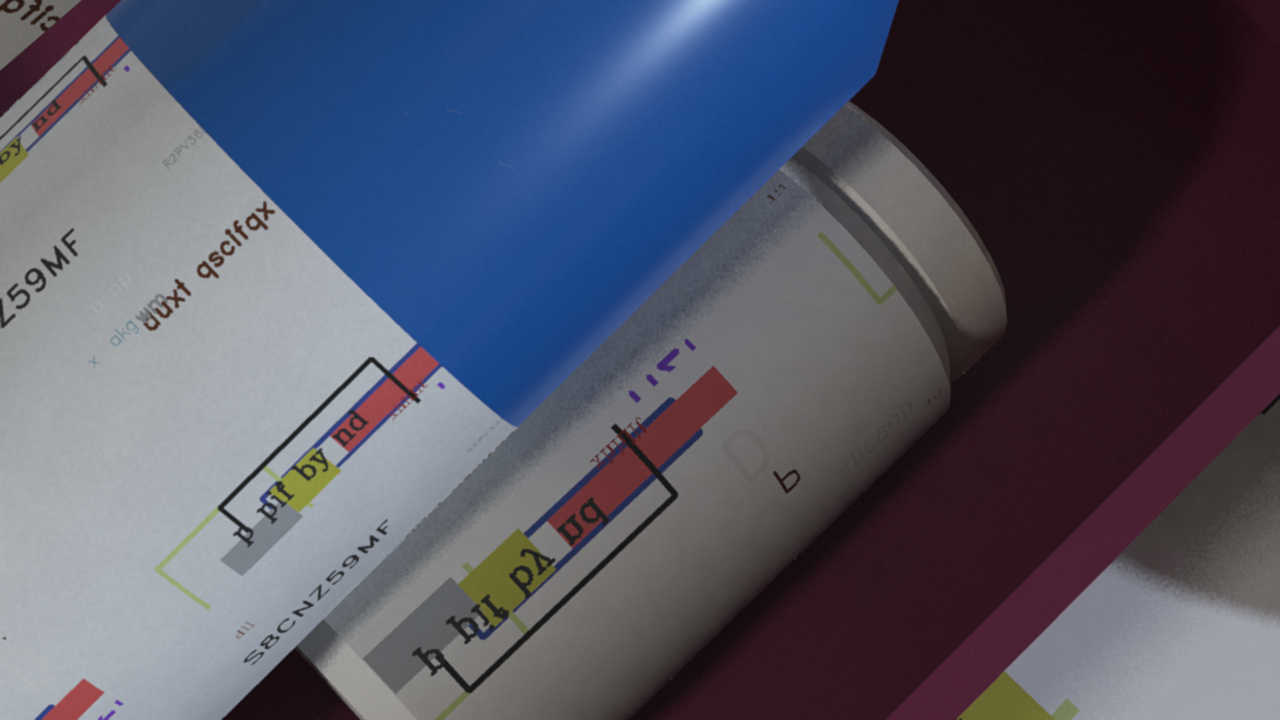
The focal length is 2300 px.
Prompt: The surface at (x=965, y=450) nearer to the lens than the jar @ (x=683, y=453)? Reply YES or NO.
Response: NO.

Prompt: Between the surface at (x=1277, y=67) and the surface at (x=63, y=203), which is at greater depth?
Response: The surface at (x=1277, y=67).

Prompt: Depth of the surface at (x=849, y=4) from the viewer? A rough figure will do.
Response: ~328 millimetres.

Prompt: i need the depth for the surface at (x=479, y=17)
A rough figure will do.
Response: ~310 millimetres.

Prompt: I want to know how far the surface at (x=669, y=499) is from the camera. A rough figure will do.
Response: ~386 millimetres.

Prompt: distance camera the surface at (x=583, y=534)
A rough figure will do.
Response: ~382 millimetres.

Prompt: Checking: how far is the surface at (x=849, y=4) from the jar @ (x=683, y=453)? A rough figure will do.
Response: ~91 millimetres.

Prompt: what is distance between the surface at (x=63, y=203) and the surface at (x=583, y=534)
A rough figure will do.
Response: ~109 millimetres.

